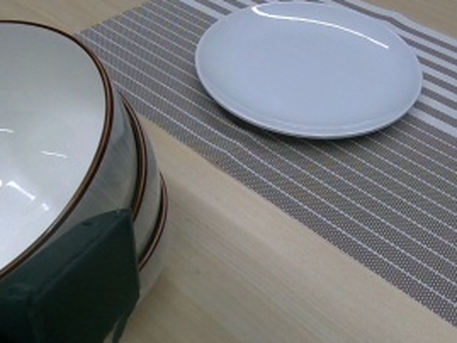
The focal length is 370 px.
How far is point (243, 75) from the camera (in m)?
0.33
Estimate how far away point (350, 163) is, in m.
0.28
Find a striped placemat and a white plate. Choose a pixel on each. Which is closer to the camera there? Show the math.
Striped placemat: at (393, 191), depth ~ 26.8 cm
White plate: at (308, 67), depth ~ 34.2 cm
Comparison: 26.8 < 34.2
Closer: striped placemat
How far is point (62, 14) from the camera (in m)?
0.38
